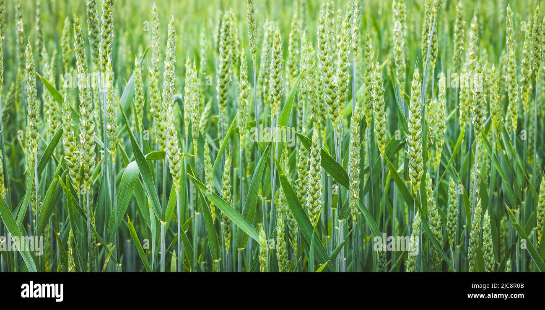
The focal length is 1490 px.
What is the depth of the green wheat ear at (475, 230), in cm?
119.9
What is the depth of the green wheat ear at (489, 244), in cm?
120.7
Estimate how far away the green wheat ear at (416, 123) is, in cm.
115.9
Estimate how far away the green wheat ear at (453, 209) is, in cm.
121.1
